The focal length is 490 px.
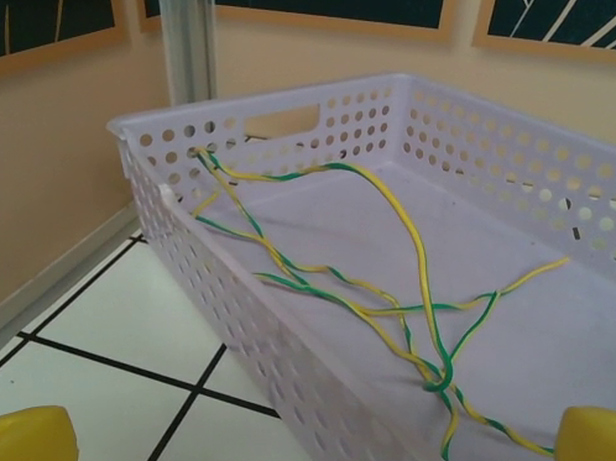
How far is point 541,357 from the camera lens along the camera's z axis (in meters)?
0.26

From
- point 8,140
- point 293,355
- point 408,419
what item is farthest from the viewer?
point 8,140

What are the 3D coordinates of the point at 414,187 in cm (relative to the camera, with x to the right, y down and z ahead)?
(9.1, -3.6, 41.7)

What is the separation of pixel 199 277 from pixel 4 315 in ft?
0.60

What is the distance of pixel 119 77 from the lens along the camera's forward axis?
0.42 metres

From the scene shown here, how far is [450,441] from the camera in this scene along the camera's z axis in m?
0.21

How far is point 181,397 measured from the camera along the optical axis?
0.23 m

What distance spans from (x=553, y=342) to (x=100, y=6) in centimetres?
40.2

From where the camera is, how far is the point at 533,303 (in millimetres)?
296

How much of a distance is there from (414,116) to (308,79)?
0.416ft

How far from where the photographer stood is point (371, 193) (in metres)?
0.40

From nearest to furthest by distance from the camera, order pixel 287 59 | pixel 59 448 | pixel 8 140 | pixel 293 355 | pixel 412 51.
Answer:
pixel 59 448 < pixel 293 355 < pixel 8 140 < pixel 412 51 < pixel 287 59

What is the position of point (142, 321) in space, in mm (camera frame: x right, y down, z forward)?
(-92, 51, 271)

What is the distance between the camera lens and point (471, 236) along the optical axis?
1.173ft

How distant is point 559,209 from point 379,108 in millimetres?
167

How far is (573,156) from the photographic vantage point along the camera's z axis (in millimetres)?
321

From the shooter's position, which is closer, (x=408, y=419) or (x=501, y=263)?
(x=408, y=419)

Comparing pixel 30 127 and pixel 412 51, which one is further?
pixel 412 51

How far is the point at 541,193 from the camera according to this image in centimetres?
34.6

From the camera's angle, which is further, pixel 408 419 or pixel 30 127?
pixel 30 127

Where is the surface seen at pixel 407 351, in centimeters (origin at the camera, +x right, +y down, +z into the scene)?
(5.3, 6.4, 25.5)

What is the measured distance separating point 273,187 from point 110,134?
0.15 m

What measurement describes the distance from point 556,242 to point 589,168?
56mm
